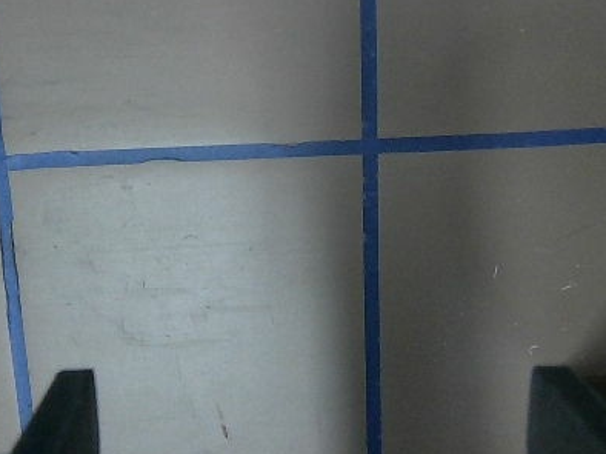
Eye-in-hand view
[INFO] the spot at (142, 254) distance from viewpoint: 0.471 m
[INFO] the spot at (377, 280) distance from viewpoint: 0.478 m
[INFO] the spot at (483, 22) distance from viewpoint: 0.442 m
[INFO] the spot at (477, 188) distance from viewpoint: 0.465 m
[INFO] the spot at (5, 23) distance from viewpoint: 0.437 m
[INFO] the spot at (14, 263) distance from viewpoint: 0.472 m
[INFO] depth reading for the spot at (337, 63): 0.446 m
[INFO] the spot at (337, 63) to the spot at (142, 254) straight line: 0.177 m
